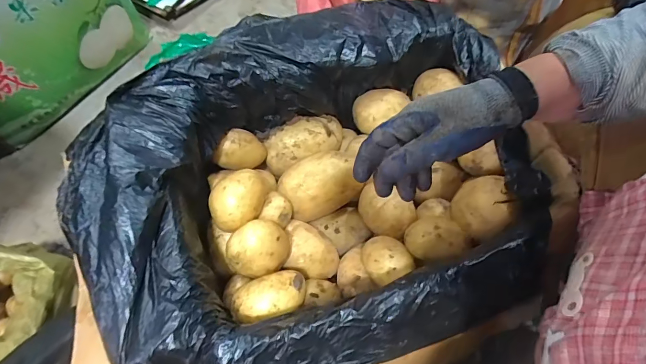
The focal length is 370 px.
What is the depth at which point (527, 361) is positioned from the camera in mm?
660

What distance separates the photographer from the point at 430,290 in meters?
0.378

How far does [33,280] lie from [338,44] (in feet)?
1.912

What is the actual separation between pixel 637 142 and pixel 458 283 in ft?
0.777

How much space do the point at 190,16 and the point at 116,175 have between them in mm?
830

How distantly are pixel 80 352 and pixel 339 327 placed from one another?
0.886 ft

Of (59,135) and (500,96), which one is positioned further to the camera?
(59,135)

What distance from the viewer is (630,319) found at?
198mm

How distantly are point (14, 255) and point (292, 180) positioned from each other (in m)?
0.457

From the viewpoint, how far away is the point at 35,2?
0.702m

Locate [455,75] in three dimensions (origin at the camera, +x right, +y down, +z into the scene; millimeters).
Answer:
(208, -166, 575)

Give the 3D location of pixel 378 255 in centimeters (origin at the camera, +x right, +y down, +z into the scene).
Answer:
(7.3, 9.7, 48.2)

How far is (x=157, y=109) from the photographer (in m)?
0.431

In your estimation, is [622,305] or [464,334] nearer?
[622,305]

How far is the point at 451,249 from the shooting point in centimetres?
47.0

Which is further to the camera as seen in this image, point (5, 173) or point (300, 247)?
point (5, 173)

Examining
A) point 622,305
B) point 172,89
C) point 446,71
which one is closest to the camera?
point 622,305

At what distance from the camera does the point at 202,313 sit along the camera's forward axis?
0.358 m

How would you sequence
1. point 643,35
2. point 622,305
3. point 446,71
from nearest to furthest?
point 622,305 → point 643,35 → point 446,71

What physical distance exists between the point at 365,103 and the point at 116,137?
0.363 meters

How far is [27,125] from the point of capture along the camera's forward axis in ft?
2.732

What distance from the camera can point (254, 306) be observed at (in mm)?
425

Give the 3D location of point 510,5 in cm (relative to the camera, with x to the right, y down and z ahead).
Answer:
(38.0, -35.6, 74.1)
